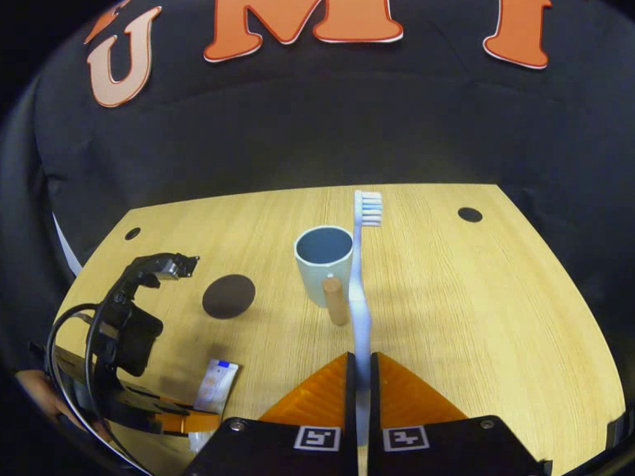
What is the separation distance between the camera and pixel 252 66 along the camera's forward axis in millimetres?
381

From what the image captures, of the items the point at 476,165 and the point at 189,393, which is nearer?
the point at 189,393

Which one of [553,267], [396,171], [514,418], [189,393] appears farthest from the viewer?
[396,171]

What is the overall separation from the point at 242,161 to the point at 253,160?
2.7 centimetres

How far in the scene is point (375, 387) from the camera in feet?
0.323

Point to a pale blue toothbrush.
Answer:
[359, 272]

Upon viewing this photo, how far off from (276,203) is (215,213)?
0.512ft

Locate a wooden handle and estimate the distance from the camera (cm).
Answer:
[334, 301], 28.3 cm

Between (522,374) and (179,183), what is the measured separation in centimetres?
83.1

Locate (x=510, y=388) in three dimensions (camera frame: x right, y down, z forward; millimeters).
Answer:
(224, 209, 200)

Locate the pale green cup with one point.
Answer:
[324, 257]

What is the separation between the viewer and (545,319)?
0.259 m

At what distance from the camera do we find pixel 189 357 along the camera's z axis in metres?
0.316

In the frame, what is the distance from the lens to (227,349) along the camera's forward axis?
323 mm

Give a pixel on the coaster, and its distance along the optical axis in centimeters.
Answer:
[229, 296], 40.0 centimeters

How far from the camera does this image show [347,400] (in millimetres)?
89

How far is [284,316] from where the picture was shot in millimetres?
353

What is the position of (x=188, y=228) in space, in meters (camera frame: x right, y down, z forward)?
(-0.309, -0.028, 0.569)

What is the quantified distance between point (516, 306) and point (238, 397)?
41.5 centimetres

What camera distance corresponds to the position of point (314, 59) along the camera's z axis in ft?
1.203

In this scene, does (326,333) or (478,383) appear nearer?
(478,383)
